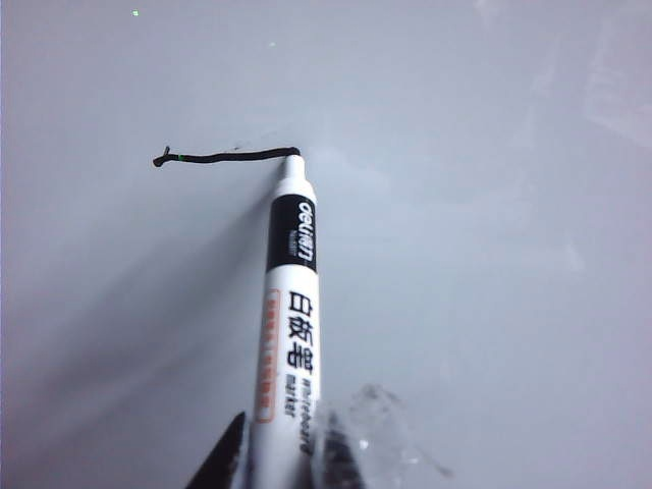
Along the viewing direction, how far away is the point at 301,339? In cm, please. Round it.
11

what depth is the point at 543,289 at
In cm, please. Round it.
17

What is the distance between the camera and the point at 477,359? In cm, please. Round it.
18

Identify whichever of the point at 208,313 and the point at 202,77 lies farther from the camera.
point at 208,313

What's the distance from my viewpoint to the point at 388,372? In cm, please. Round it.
19

